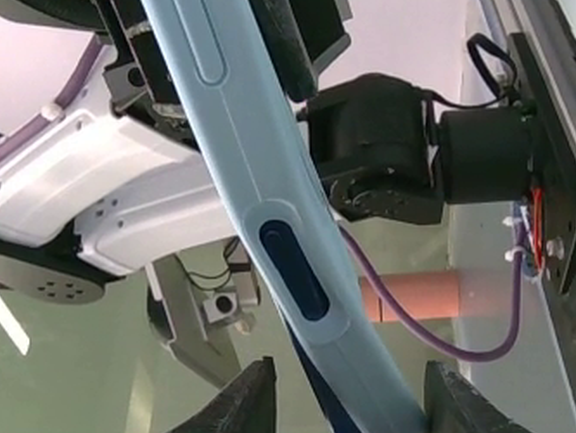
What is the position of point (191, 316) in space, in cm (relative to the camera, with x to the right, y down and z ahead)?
(-12.8, 13.4, 91.1)

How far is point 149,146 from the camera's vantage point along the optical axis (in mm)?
394

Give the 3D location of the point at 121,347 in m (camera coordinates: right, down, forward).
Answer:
(-0.313, 0.250, 1.300)

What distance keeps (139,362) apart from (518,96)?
103.1cm

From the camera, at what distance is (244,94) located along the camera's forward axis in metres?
0.094

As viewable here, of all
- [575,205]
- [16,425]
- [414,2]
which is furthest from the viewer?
[16,425]

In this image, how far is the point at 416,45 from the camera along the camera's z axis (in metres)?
0.742

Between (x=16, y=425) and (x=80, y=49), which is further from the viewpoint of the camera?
(x=16, y=425)

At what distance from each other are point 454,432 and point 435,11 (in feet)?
2.210

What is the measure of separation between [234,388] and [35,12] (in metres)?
0.241

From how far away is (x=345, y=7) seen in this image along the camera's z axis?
0.216m

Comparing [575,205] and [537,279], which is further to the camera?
[537,279]

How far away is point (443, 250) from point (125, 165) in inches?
25.00

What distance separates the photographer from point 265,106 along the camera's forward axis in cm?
9.6

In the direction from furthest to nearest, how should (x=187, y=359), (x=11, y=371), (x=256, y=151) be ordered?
1. (x=11, y=371)
2. (x=187, y=359)
3. (x=256, y=151)

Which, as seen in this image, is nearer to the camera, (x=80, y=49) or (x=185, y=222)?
(x=185, y=222)

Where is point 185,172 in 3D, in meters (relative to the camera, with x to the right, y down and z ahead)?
(-0.067, -0.028, 0.467)

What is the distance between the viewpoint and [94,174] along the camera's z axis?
424mm

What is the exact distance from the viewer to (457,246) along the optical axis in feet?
2.902

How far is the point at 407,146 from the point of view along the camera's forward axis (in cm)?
41.8

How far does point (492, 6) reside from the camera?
1.946 feet

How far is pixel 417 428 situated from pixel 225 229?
14.33 inches
